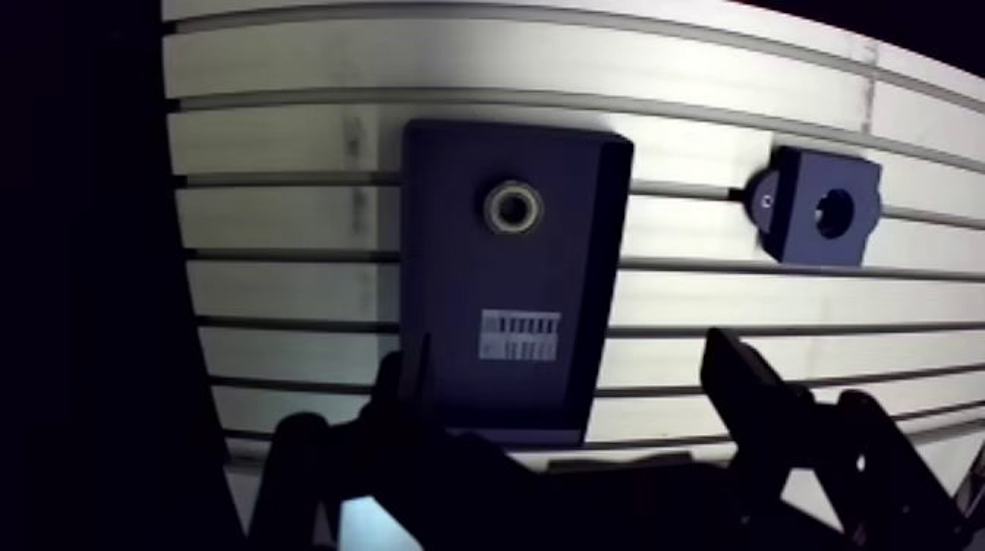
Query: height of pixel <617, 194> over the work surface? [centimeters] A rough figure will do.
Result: 2
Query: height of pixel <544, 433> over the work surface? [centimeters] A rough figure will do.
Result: 3
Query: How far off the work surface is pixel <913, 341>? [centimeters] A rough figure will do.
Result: 0
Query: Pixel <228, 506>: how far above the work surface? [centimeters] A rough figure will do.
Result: 2
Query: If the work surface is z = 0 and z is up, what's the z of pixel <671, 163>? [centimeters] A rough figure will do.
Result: 0
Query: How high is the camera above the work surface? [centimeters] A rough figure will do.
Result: 33
